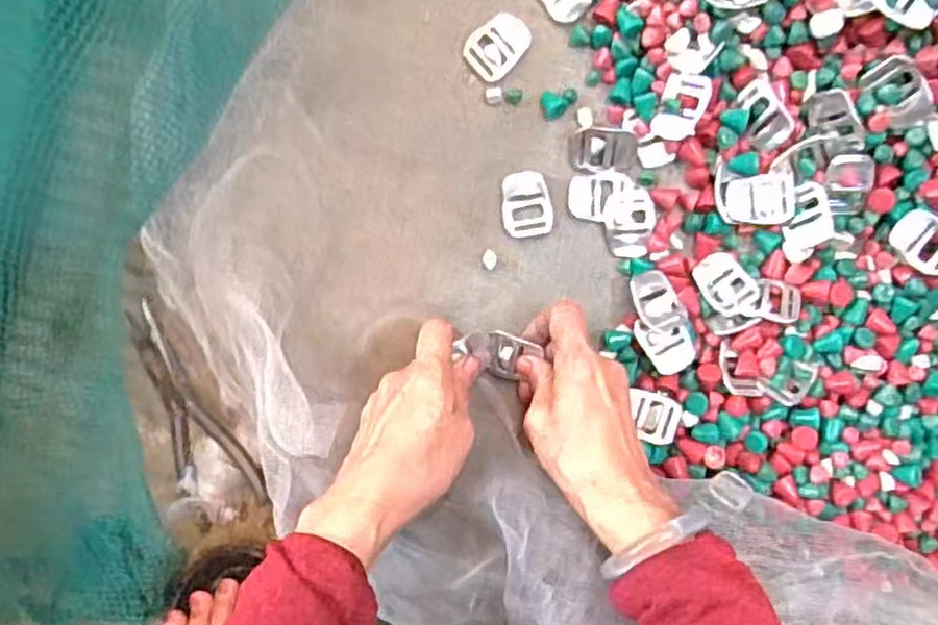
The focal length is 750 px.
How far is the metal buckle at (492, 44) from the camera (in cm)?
45.4
